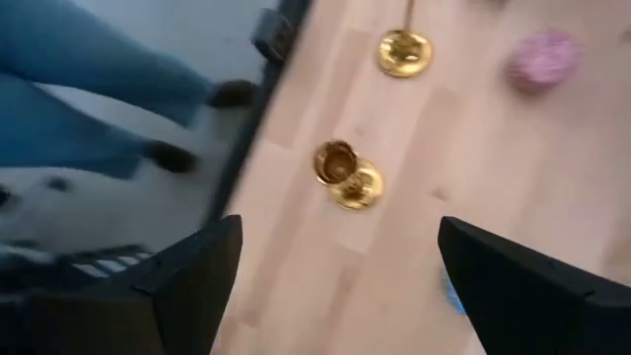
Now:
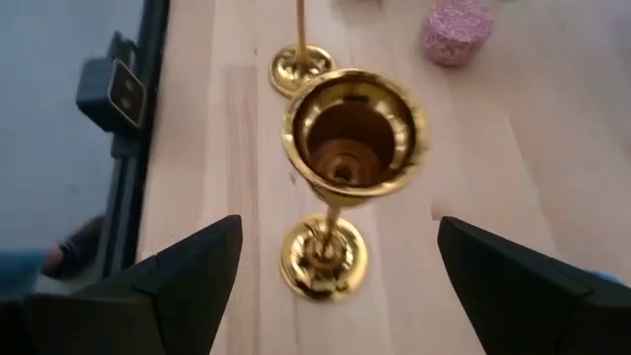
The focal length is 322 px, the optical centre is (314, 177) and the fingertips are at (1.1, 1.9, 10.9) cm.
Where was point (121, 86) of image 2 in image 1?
[280, 33]
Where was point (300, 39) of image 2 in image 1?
[404, 27]
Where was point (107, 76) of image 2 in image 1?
[273, 27]
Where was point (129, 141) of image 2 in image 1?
[274, 66]
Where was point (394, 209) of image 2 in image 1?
[410, 178]
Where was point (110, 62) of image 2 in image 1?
[278, 16]
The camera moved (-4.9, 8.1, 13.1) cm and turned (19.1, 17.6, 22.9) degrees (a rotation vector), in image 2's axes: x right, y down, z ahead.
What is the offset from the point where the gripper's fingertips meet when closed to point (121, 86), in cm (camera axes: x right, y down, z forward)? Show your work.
In image 1: (280, 33)
Lens distortion: small
Corrected for the turn = (280, 33) rotated by (-19.1, -17.6, -22.9) degrees = (147, 183)
Shift in y = 183 − 86 = 97 px
Pixels from centre = 183 − 177 = 6 px
Depth = (focal length × move down − pixels from centre × move ahead) ÷ shift = (322 × 8.1 − 6 × 13.1) ÷ 97 = (2608.2 − 78.6) ÷ 97 = 2529.6 ÷ 97 = 26.1 cm
Right of the camera ≈ -15.8 cm
Down from the camera ≈ -7.5 cm
Offset = (right, down, depth) − fingertips = (-15.8, -7.5, 26.1) − (1.1, 1.9, 10.9) = (-16.9, -9.4, 15.2) cm
Would the fingertips close on that exact spot? no
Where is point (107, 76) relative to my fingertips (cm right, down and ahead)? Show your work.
In image 1: (273, 27)
Lens distortion: small
Corrected for the turn = (273, 27) rotated by (-19.1, -17.6, -22.9) degrees = (137, 180)
Shift in y = 180 − 76 = 104 px
Pixels from centre = 180 − 177 = 3 px
Depth = (focal length × move down − pixels from centre × move ahead) ÷ shift = (322 × 8.1 − 3 × 13.1) ÷ 104 = (2608.2 − 39.3) ÷ 104 = 2568.9 ÷ 104 = 24.7 cm
Right of the camera ≈ -16.1 cm
Down from the camera ≈ -7.9 cm
Offset = (right, down, depth) − fingertips = (-16.1, -7.9, 24.7) − (1.1, 1.9, 10.9) = (-17.2, -9.8, 13.8) cm
Would the fingertips close on that exact spot? no
